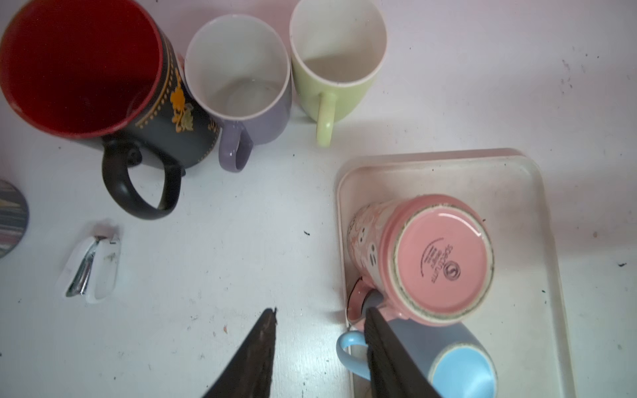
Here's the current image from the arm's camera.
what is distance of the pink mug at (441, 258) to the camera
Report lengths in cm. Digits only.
15.7

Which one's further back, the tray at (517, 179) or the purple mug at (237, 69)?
tray

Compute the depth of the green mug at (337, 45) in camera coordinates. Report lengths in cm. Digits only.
22.0

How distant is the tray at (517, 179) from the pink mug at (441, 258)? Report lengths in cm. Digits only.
22.6

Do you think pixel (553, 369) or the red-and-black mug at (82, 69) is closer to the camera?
red-and-black mug at (82, 69)

